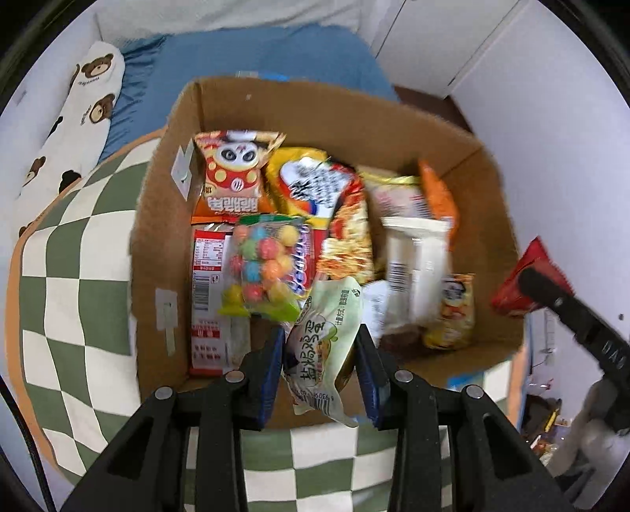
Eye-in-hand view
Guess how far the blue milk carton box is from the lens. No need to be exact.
No blue milk carton box visible
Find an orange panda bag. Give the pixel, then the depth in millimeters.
[234, 177], 184 mm
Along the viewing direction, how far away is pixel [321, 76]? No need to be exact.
Approx. 722 mm
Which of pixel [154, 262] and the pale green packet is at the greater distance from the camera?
Pixel [154, 262]
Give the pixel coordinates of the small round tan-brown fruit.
No small round tan-brown fruit in this image
